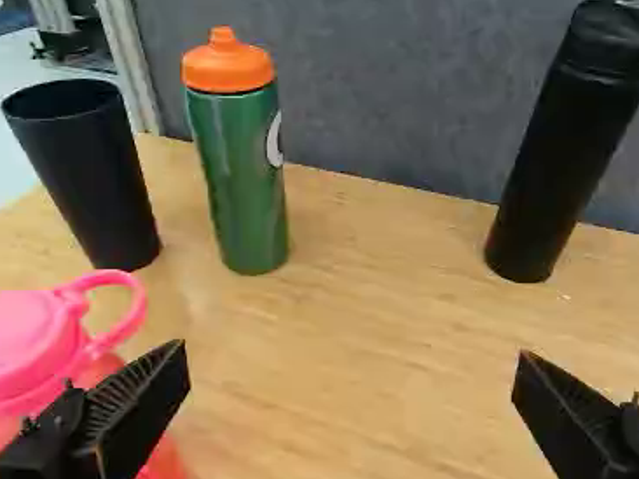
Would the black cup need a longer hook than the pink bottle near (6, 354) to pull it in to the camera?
yes

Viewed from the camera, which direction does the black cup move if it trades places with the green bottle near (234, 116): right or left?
right

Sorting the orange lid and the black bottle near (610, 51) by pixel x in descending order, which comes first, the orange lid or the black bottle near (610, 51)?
the black bottle

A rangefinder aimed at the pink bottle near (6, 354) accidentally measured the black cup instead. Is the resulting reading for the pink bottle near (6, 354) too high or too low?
too high

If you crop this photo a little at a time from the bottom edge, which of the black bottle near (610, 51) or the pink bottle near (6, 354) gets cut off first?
the pink bottle

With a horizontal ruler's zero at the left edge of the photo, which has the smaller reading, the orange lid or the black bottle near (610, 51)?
the orange lid

